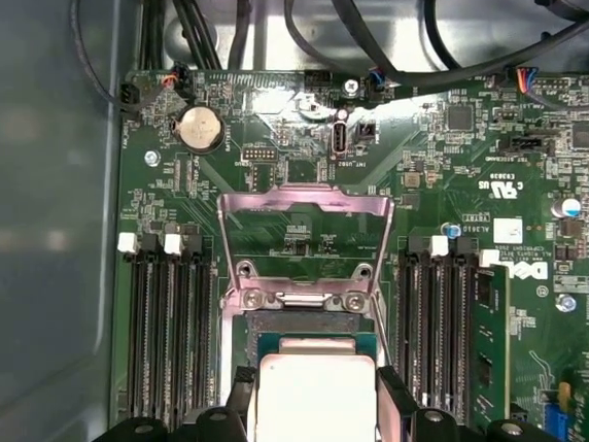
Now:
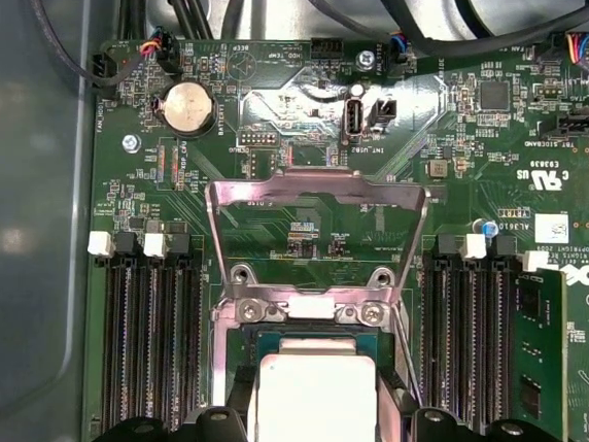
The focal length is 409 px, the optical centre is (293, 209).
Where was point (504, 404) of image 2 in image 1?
[466, 379]
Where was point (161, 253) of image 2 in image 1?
[178, 251]
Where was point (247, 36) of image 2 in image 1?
[250, 65]
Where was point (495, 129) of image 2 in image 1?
[461, 146]
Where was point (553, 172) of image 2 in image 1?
[509, 183]
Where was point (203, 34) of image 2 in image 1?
[212, 63]
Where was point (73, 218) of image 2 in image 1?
[104, 221]
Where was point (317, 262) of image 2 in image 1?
[309, 258]
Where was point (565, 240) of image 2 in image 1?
[519, 241]
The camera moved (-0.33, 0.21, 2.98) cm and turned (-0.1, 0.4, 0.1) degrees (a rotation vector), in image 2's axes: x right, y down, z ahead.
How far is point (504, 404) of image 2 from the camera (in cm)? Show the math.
Same point in image 1: (466, 379)
Lens distortion: small
Without the rotation = (466, 379) rotated by (0.1, -0.4, -0.1) degrees = (463, 377)
Parallax in x = 463 - 504 = -41 px
Pixels from centre = 463 - 293 = 170 px
Depth = (focal length · move right - pixels from centre · move ahead) / parallax = (409 · (-0.33) - 170 · 2.98) / (-41) = (-134.97 - 506.6) / (-41) = -641.57 / (-41) = 15.6 cm
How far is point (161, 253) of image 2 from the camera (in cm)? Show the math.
Same point in image 1: (178, 251)
Lens distortion: small
Without the rotation = (178, 251) rotated by (0.1, -0.4, -0.1) degrees = (175, 251)
Parallax in x = 175 - 161 = 14 px
Pixels from centre = 175 - 293 = -118 px
Depth = (focal length · move right - pixels from centre · move ahead) / parallax = (409 · (-0.33) - (-118) · 2.98) / 14 = (-134.97 - (-351.64)) / 14 = 216.67 / 14 = 15.5 cm
